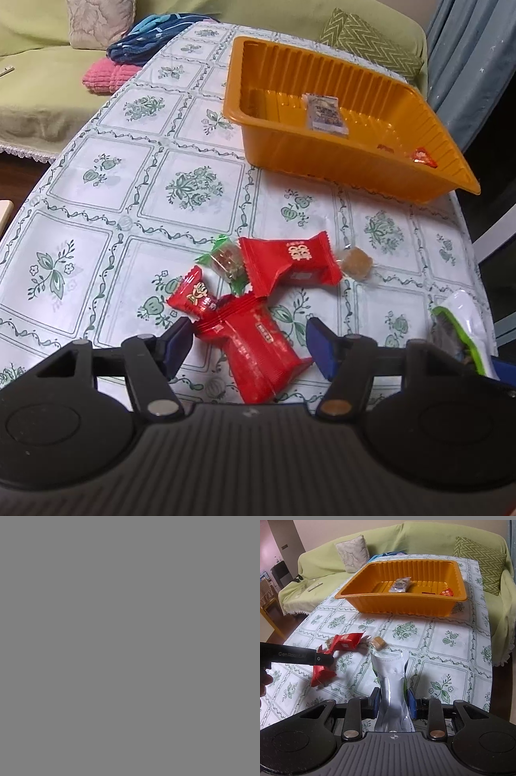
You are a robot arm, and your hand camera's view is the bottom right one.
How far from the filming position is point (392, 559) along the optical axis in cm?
58.8

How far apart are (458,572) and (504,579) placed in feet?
2.815

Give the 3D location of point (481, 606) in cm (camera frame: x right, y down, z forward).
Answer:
(23.5, -11.1, 31.0)

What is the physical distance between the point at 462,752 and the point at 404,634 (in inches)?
9.66

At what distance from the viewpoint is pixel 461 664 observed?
0.698 feet

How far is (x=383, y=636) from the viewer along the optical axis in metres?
0.282

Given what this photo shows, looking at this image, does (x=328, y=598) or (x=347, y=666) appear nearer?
(x=347, y=666)

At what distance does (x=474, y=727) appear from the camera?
5.2 cm

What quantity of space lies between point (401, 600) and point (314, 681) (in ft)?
0.714

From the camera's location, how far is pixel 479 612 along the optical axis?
293mm

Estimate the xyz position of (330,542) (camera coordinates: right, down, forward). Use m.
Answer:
(-0.771, -1.392, 1.469)

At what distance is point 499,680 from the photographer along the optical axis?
0.851 metres

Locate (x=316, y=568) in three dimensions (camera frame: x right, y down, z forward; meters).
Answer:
(-1.065, -1.189, 1.763)

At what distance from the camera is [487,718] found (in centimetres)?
5.7

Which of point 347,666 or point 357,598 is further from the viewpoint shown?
point 357,598

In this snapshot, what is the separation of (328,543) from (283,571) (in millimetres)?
1949

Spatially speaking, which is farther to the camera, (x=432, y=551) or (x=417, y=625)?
(x=432, y=551)

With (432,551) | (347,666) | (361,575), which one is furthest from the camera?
(432,551)

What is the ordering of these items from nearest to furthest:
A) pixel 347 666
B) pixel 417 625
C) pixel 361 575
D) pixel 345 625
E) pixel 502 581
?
pixel 347 666 → pixel 417 625 → pixel 345 625 → pixel 361 575 → pixel 502 581

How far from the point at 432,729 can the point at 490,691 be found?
19.7 centimetres

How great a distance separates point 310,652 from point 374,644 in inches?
4.72

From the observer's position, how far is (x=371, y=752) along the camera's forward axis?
44 mm

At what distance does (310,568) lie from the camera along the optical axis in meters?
1.805
